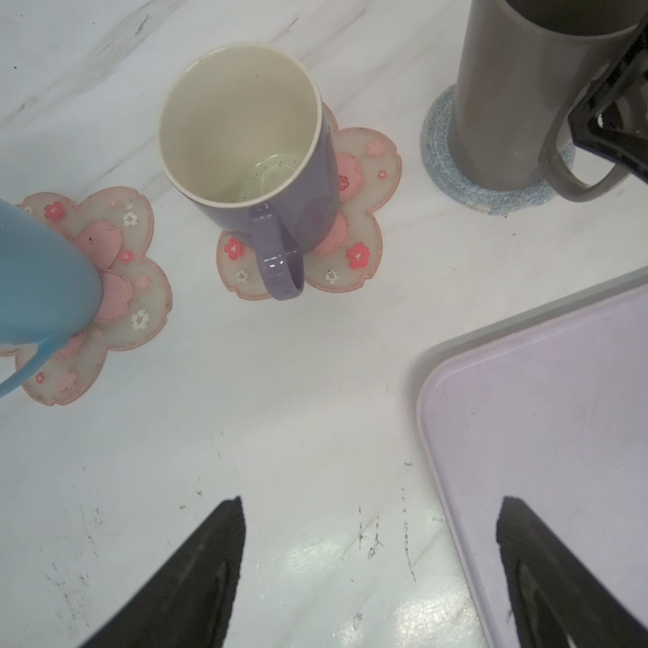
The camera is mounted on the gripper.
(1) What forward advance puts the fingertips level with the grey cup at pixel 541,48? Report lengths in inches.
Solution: Roughly 4.5 in.
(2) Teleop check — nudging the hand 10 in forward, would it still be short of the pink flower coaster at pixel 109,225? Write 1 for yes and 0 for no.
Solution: 0
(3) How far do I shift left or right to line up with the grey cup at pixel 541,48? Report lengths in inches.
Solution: Looks like 2.7 in right.
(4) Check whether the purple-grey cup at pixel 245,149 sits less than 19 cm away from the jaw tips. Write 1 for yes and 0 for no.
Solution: 0
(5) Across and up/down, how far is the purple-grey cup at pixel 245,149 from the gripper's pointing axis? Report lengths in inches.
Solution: The gripper should go 3.4 in left and 2.8 in up.
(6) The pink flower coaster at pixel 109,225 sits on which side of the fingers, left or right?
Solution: Confirmed: left.
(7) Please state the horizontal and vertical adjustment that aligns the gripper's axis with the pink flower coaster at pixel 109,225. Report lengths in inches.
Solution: You'd move 7.8 in left and 0.8 in up.
